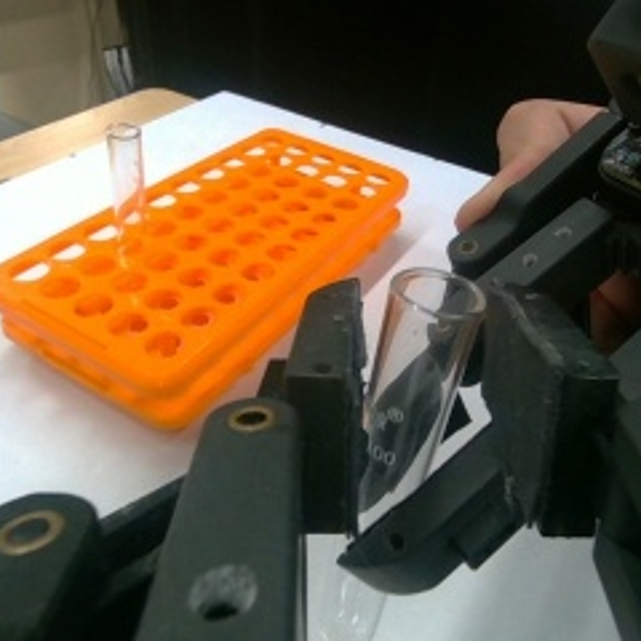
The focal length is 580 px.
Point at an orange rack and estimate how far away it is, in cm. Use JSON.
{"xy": [150, 305], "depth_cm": 28.2}
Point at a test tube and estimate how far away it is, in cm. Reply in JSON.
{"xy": [124, 134], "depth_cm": 26.3}
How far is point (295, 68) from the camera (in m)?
1.287
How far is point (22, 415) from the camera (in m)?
0.280
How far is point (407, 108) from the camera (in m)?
1.170
